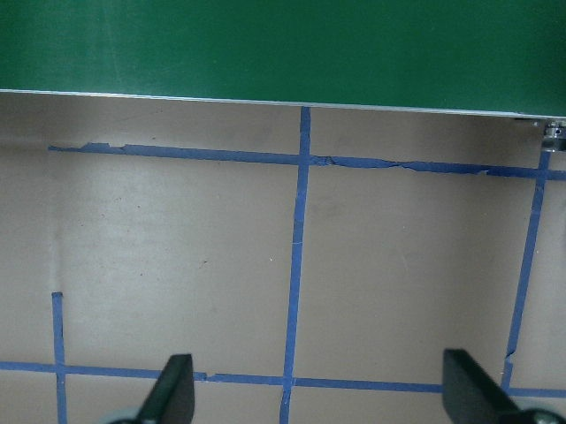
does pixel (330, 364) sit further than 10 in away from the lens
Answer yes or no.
Yes
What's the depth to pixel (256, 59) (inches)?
12.5 in
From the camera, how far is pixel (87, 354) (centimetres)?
44.2 cm
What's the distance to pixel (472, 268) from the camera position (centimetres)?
42.6 cm
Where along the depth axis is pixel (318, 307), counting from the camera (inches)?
17.1 in
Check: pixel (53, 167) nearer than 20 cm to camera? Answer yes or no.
No
